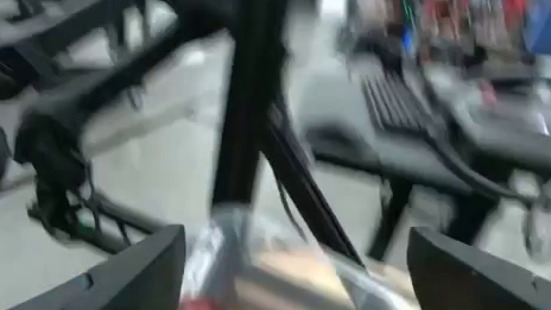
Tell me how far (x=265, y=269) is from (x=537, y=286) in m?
0.282

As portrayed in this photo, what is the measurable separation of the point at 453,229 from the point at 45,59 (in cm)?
74.0

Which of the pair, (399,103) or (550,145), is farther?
(399,103)

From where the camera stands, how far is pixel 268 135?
322 mm

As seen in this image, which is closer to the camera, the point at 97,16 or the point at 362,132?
the point at 97,16

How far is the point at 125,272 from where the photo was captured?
0.073 m

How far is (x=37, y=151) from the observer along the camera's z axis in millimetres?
432

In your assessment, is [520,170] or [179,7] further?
[520,170]

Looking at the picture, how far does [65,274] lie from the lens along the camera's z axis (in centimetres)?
159.0

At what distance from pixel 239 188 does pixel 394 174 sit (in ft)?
1.476

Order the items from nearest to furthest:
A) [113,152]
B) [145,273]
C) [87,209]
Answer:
[145,273], [87,209], [113,152]

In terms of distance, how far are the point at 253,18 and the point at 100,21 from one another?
23.3 centimetres

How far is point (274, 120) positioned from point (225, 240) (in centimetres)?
11.9

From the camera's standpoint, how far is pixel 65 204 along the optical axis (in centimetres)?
47.6

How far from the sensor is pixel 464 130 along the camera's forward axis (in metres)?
0.765

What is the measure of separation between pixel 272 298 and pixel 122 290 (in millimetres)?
272

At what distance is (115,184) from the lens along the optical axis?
2179 millimetres

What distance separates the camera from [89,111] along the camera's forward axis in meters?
0.460

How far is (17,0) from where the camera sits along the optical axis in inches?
103.62

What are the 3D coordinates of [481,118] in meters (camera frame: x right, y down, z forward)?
(0.427, -0.075, 0.819)

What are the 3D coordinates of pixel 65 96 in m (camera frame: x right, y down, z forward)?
(-0.245, -0.068, 0.444)

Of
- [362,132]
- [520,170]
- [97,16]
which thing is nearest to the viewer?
[97,16]

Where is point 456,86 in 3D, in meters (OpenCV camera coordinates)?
(0.473, -0.179, 1.037)
